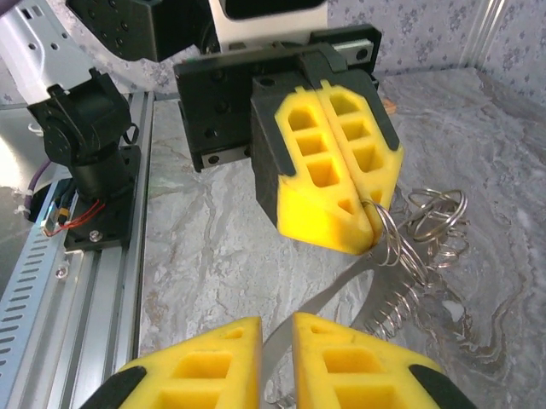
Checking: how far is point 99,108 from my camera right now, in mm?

345

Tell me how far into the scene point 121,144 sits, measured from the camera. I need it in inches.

20.6

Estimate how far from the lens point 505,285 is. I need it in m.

0.334

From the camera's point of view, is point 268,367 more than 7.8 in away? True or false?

true

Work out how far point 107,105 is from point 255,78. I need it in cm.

27.9

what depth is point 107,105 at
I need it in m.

0.353

